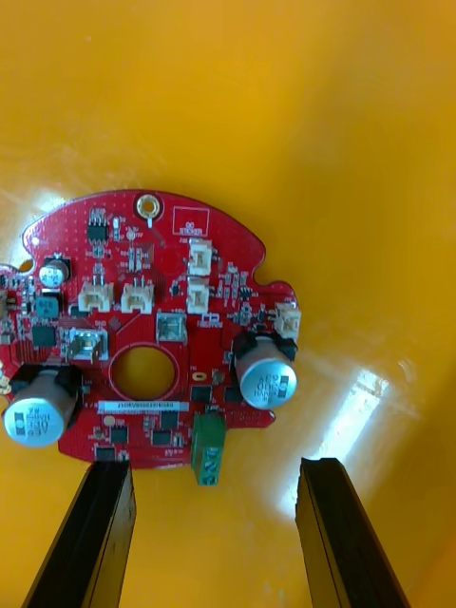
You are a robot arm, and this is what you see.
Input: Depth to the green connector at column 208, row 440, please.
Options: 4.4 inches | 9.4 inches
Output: 4.4 inches
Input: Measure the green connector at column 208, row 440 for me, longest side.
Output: 0.8 inches
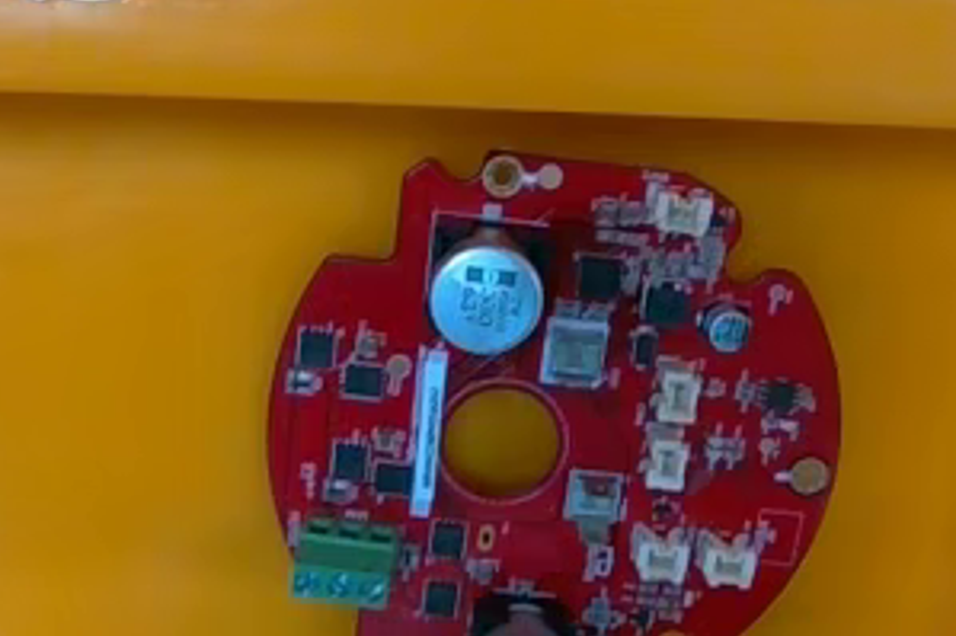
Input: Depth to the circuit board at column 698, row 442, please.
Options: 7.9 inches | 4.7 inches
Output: 7.9 inches
